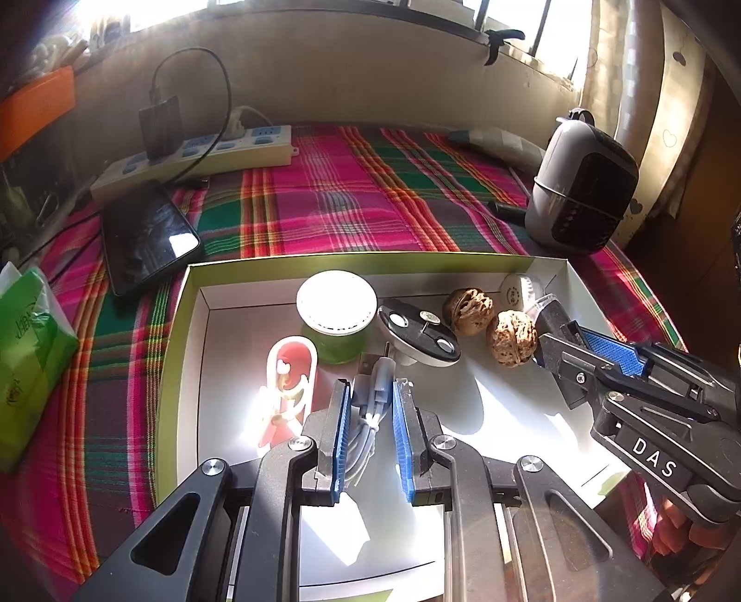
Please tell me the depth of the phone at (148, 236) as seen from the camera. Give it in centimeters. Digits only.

16.4

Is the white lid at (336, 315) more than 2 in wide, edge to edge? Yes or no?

No.

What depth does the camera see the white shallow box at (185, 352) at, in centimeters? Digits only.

11.0

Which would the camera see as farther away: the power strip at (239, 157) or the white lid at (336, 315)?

power strip

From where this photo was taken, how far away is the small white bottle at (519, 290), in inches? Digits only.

6.3

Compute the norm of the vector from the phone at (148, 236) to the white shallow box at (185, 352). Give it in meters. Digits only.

0.128

